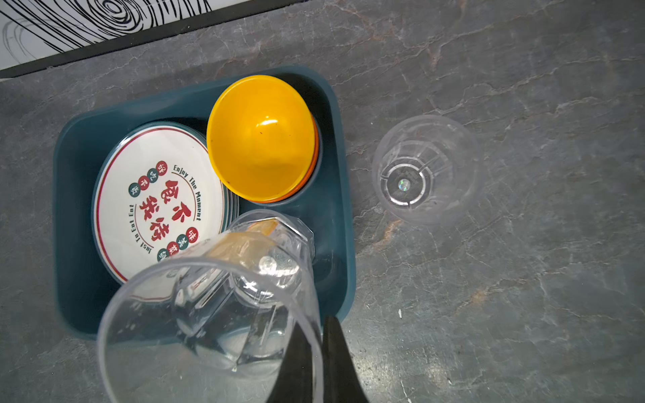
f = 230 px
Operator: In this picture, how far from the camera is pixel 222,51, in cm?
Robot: 32.5 centimetres
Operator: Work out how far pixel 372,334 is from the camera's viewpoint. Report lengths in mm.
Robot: 265 millimetres
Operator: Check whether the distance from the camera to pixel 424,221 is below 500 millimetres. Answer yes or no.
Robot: Yes
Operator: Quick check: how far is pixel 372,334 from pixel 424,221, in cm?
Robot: 13.8 centimetres
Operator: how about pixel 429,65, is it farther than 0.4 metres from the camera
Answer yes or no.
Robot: No
